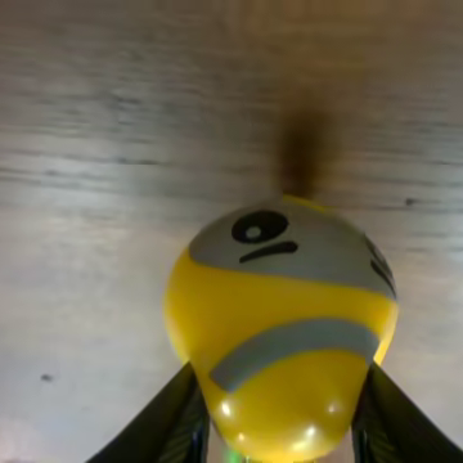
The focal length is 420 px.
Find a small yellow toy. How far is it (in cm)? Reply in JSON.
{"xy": [281, 300], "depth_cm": 8.0}
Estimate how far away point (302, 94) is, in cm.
10.9
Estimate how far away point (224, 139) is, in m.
0.121
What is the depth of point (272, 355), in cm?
7.9
